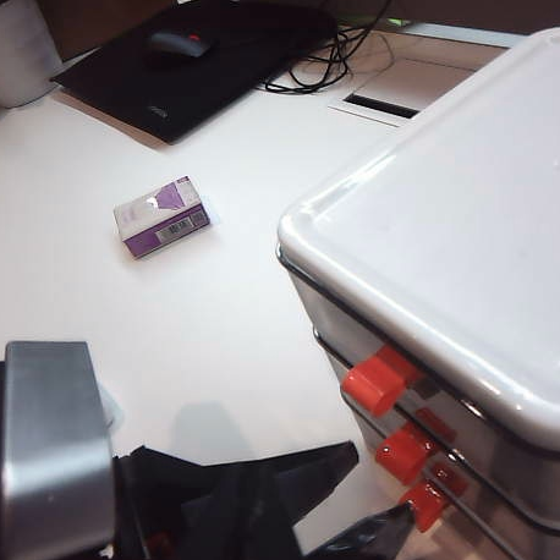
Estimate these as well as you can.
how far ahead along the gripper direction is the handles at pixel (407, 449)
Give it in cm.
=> 8.7
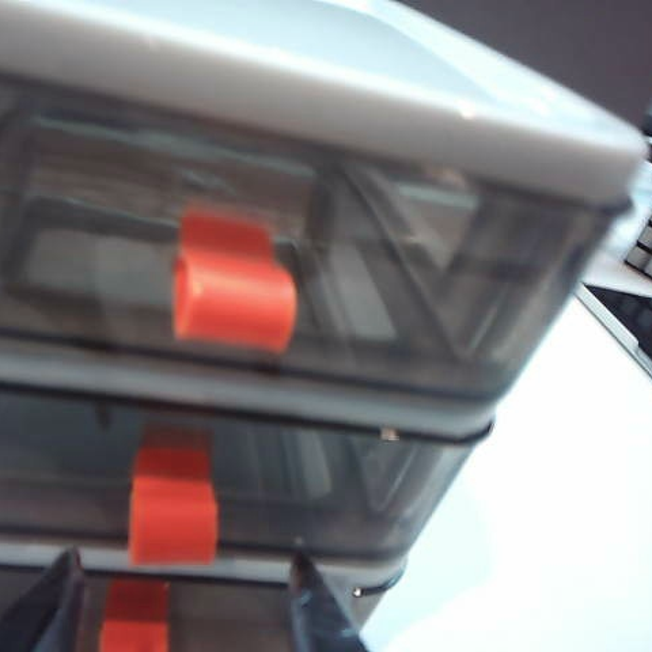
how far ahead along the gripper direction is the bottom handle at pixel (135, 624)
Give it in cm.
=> 3.0
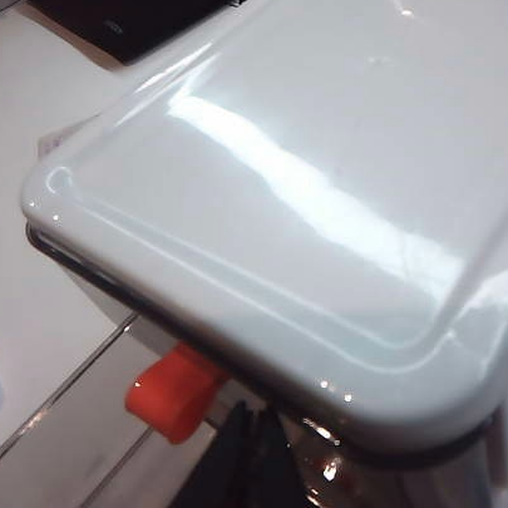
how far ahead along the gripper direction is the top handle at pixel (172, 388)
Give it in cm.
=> 2.0
